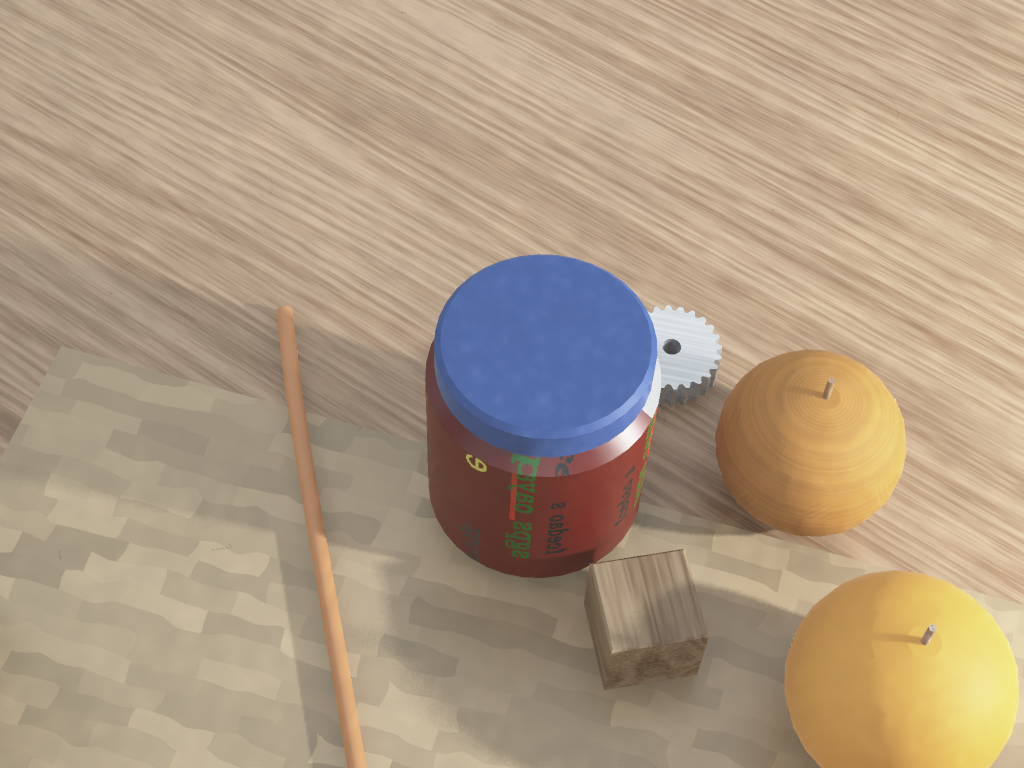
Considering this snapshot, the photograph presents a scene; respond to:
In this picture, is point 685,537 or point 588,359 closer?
point 588,359

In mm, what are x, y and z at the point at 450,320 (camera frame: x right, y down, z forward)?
(-20, -20, 529)

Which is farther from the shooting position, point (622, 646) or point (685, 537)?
point (685, 537)

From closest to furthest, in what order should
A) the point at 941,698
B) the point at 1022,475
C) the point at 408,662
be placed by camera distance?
the point at 941,698 → the point at 408,662 → the point at 1022,475

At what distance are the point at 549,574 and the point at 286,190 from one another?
0.679 feet

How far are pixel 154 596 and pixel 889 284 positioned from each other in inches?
12.22

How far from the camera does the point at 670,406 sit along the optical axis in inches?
24.77

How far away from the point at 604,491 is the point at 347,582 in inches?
4.12

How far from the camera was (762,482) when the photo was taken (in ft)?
1.849

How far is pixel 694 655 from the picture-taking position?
1.819 feet

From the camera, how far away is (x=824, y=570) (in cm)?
59.4

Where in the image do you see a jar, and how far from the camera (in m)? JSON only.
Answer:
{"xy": [540, 414], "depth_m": 0.511}

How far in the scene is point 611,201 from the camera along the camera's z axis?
0.683m

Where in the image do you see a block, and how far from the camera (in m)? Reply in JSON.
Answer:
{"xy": [645, 619], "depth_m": 0.545}

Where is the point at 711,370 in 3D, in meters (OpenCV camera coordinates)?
(0.075, -0.005, 0.625)

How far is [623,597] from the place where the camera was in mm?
549

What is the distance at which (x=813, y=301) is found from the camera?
0.658m

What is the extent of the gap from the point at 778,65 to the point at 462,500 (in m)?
0.281

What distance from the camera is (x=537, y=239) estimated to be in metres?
0.672
